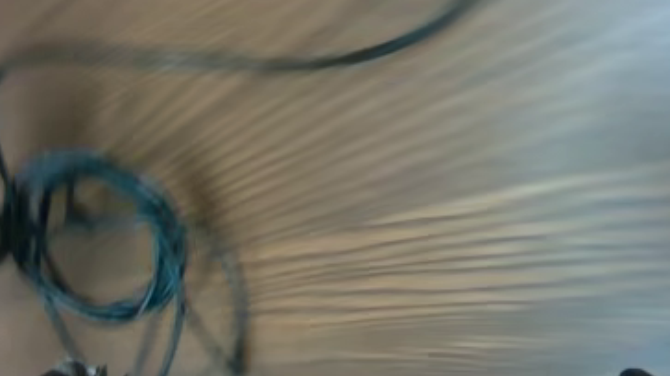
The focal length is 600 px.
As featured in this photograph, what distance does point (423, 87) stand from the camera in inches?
11.01

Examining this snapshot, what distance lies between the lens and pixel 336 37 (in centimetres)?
30.3

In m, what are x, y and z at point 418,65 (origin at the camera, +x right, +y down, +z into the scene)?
(0.039, -0.058, 0.279)

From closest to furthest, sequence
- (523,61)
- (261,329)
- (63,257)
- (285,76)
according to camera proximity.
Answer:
(523,61), (285,76), (261,329), (63,257)

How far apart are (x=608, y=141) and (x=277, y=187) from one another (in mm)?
181

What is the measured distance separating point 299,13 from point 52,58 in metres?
0.243

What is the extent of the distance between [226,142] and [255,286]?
0.090 m

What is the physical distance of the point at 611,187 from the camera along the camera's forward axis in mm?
236

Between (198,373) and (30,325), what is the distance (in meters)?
0.227

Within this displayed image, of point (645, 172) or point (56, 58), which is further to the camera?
point (56, 58)

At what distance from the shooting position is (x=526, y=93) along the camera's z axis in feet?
0.822

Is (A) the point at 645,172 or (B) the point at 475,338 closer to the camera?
(A) the point at 645,172

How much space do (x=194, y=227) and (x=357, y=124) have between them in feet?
0.485

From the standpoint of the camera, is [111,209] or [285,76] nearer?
[285,76]

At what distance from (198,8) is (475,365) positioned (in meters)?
0.254

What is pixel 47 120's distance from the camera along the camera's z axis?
0.480m

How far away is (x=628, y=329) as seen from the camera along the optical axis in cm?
24.2

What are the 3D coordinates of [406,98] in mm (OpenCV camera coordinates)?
(35, -43, 285)

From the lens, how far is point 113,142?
1.421 ft

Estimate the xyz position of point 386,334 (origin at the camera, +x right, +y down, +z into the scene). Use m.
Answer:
(0.028, 0.078, 0.318)

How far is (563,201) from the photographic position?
0.818 ft

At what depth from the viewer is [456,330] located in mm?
292

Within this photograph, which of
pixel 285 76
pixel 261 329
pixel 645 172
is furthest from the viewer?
pixel 261 329
